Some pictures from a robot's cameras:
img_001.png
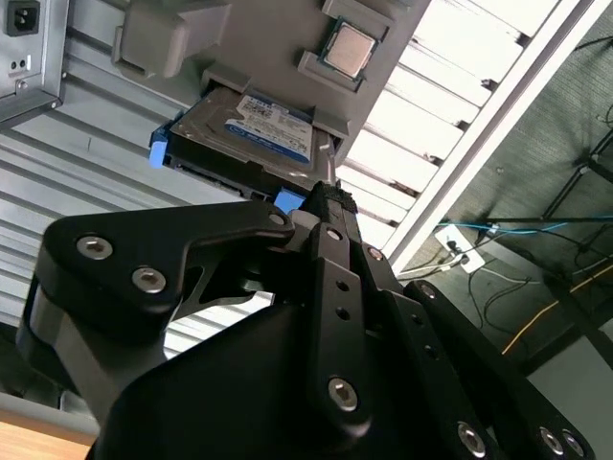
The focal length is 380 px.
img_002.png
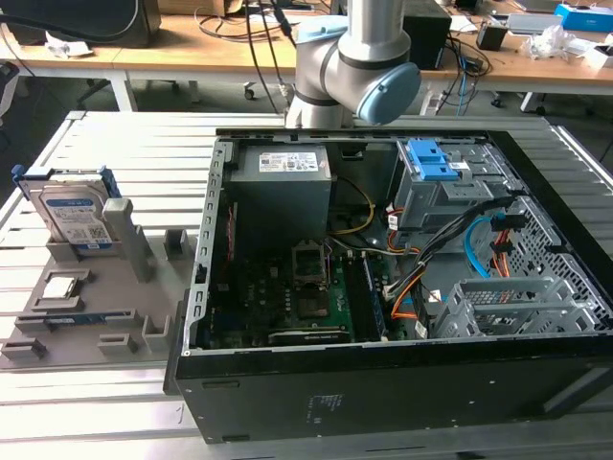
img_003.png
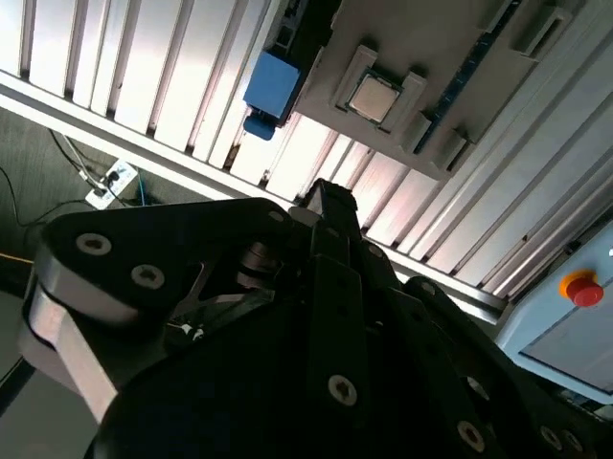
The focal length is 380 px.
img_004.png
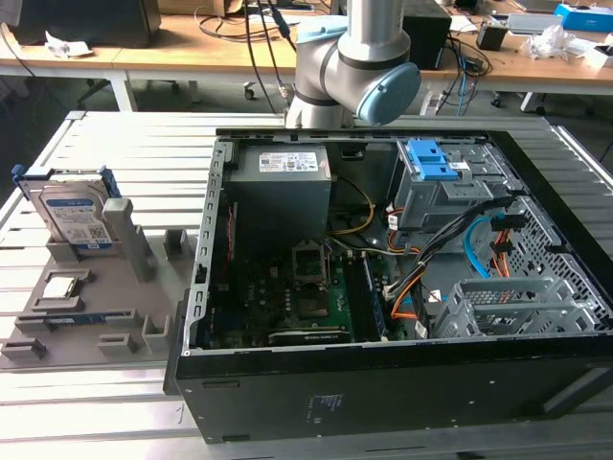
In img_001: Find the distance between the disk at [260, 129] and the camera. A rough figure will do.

258 millimetres.

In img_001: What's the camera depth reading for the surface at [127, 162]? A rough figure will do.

386 millimetres.

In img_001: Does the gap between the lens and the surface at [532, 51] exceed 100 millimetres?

Yep.

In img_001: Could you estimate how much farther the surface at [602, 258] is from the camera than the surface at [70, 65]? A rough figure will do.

1056 millimetres.

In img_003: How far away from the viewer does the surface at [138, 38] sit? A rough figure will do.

327 millimetres.

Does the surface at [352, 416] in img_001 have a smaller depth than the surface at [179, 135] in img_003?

Yep.

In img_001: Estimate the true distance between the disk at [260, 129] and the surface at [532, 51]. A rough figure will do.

244 millimetres.

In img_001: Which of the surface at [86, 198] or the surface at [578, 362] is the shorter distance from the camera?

The surface at [86, 198].

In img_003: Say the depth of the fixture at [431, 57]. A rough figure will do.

315 millimetres.

